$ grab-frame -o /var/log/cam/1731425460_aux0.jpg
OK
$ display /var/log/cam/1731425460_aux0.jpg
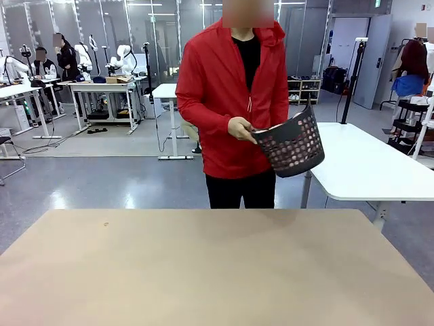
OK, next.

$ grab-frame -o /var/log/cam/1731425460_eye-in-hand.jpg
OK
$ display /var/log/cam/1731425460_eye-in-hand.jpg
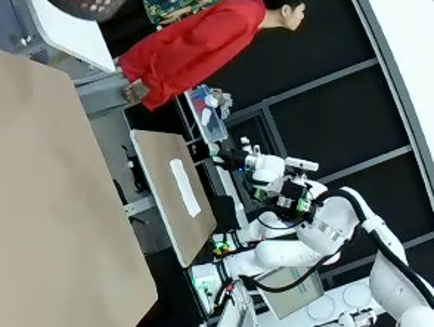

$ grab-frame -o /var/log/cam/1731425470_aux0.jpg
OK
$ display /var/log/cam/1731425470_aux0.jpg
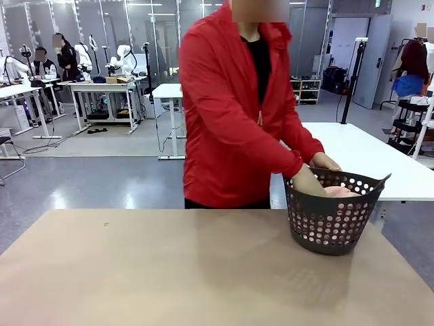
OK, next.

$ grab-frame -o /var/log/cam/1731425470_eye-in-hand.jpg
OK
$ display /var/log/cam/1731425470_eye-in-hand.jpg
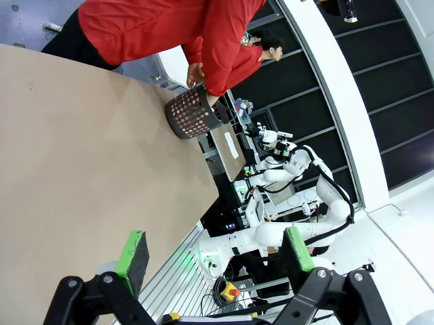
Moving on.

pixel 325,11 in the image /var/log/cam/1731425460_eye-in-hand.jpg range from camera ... 4.82 meters
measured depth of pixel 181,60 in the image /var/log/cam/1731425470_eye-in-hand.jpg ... 1.56 meters
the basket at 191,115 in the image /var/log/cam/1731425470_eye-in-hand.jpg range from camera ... 0.94 meters
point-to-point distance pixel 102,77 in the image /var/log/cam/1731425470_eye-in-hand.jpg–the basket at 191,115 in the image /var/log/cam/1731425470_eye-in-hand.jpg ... 0.38 meters
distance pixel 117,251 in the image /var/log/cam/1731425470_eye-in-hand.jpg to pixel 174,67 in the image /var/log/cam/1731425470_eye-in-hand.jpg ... 1.16 meters
